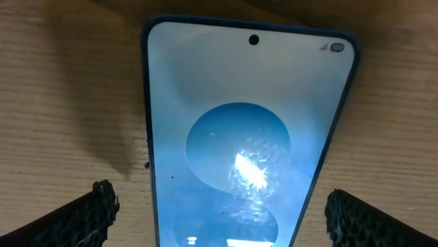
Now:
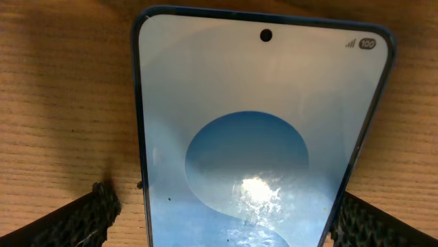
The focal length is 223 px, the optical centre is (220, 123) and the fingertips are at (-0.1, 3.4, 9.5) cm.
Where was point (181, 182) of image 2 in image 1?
[181, 163]
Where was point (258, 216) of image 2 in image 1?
[248, 192]
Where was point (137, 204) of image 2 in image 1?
[143, 183]
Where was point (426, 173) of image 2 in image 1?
[390, 155]
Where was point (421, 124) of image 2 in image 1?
[385, 113]
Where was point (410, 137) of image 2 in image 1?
[376, 125]
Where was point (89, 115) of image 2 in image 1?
[101, 106]
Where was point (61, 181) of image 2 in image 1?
[76, 163]
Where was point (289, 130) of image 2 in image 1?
[274, 118]
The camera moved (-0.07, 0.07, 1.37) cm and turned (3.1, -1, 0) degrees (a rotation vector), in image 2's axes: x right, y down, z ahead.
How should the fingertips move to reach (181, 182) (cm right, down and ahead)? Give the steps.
Same point in image 1: (181, 163)
Lens distortion: small
Without the rotation = (181, 163) rotated by (-3.1, 1, 0) degrees = (185, 175)
Disparity in y = 175 - 182 = -7 px, too small to triangulate
Depth by eye: about 8.6 cm
Right of the camera = (x - centre x) * depth / focal length = (181 - 220) * 8.6 / 223 = -1.5 cm
Down from the camera = (y - centre y) * depth / focal length = (182 - 123) * 8.6 / 223 = 2.3 cm
Offset = (right, down, depth) - fingertips = (-1.5, 2.3, 8.6) - (-0.1, 3.4, 9.5) = (-1.4, -1.1, -0.9) cm
Would the fingertips close on that exact spot? maybe
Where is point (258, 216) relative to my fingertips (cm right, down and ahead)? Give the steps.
Same point in image 1: (248, 192)
Lens distortion: small
Without the rotation = (248, 192) rotated by (-3.1, 1, 0) degrees = (253, 206)
Disparity in y = 206 - 216 = -10 px
Pixels from centre = 206 - 123 = 83 px
Depth = (focal length * move down - pixels from centre * move ahead) / disparity = (223 * 0.07 - 83 * 1.37) / (-10) = (15.61 - 113.71) / (-10) = -98.1 / (-10) = 9.8 cm
Right of the camera = (x - centre x) * depth / focal length = (258 - 220) * 9.8 / 223 = 1.7 cm
Down from the camera = (y - centre y) * depth / focal length = (216 - 123) * 9.8 / 223 = 4.1 cm
Offset = (right, down, depth) - fingertips = (1.7, 4.1, 9.8) - (-0.1, 3.4, 9.5) = (1.8, 0.7, 0.3) cm
Would the fingertips close on that exact spot? yes
